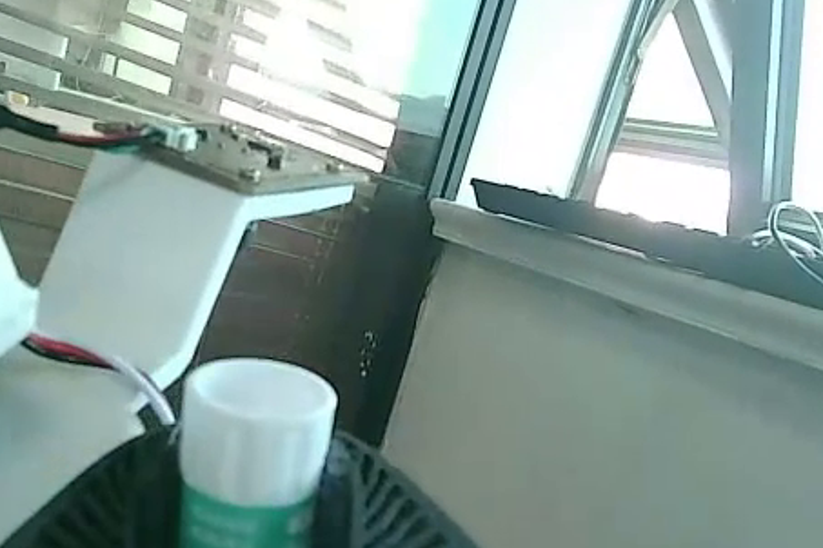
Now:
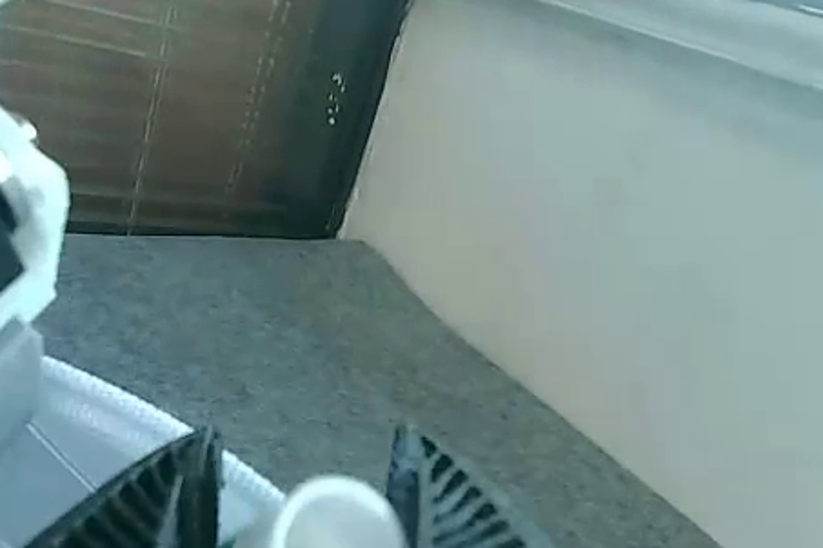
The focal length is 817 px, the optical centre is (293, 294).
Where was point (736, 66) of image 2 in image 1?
[736, 342]
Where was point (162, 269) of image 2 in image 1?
hidden
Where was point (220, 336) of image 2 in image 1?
hidden
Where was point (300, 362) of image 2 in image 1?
out of view
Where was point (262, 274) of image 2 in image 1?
hidden
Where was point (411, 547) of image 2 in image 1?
on the gripper
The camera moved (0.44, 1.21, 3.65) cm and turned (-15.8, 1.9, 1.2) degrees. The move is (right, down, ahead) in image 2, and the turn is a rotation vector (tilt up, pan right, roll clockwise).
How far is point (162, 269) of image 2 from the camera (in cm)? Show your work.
In image 1: hidden, so can't triangulate
Estimated depth ≈ 58.4 cm
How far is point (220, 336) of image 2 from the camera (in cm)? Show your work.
In image 1: hidden, so can't triangulate
Estimated depth ≈ 52.0 cm
